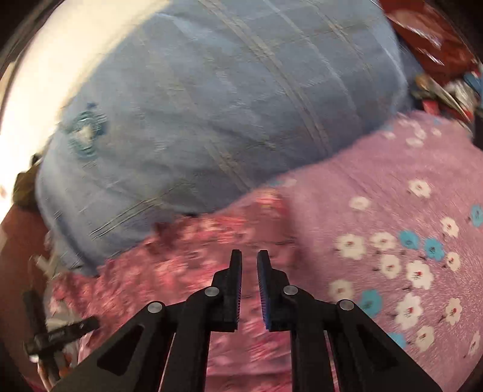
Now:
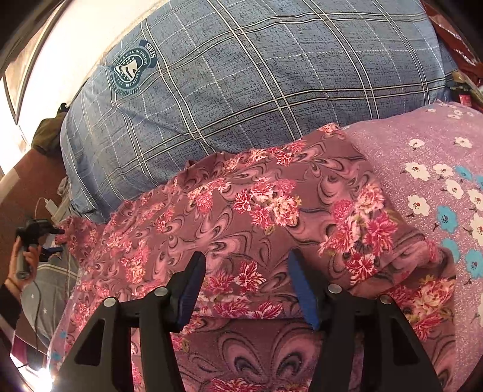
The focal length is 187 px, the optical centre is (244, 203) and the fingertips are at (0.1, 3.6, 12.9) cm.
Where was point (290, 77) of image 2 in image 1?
[232, 134]
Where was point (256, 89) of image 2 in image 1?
[200, 151]
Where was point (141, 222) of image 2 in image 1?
[126, 285]
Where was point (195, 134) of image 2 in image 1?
[154, 201]
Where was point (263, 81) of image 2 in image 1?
[205, 143]
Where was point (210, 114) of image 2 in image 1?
[163, 181]
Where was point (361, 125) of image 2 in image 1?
[304, 180]
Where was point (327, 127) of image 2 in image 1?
[266, 196]
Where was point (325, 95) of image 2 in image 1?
[269, 146]
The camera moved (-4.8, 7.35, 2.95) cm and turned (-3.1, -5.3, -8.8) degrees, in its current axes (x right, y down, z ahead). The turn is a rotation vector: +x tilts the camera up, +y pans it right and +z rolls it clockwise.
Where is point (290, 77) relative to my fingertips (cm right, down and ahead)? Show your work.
Same point in image 1: (232, 134)
Lens distortion: too large to triangulate
Estimated depth ≈ 22.8 cm
Right of the camera ≈ 7.0 cm
Down from the camera ≈ -19.2 cm
From the fingertips = (right, down, depth) - fingertips = (7.0, -19.2, 22.8) - (0.1, 3.6, 12.9) = (6.9, -22.8, 9.9) cm
Between the fingers? no
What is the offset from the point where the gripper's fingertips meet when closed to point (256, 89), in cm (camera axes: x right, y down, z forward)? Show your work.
Same point in image 1: (200, 151)
Lens distortion: too large to triangulate
Estimated depth ≈ 24.8 cm
Right of the camera ≈ 1.9 cm
Down from the camera ≈ -17.8 cm
From the fingertips = (right, down, depth) - fingertips = (1.9, -17.8, 24.8) - (0.1, 3.6, 12.9) = (1.8, -21.4, 11.9) cm
Between the fingers? no
